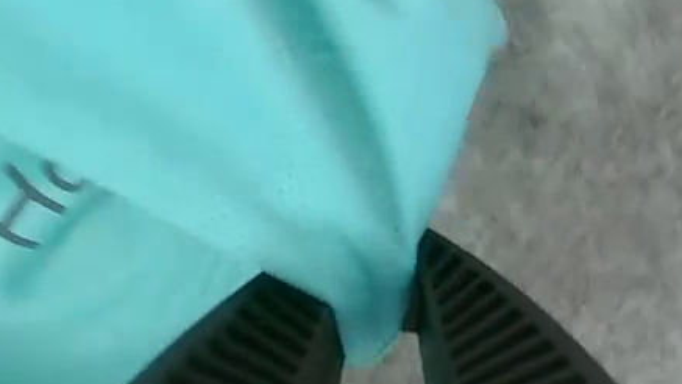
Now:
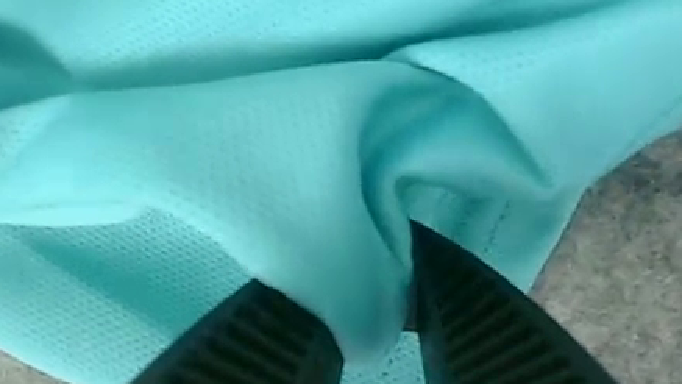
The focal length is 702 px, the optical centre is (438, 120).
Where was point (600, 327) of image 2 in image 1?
hidden
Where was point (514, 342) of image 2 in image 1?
on the gripper
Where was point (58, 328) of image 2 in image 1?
out of view
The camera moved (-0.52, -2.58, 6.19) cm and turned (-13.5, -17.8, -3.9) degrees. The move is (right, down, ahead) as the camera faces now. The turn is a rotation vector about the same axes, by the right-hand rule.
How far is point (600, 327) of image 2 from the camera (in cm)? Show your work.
In image 1: hidden, so can't triangulate
Estimated depth ~ 15.8 cm
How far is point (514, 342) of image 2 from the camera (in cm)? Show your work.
In image 1: it moves with the camera, so can't triangulate
Estimated depth ~ 9.7 cm
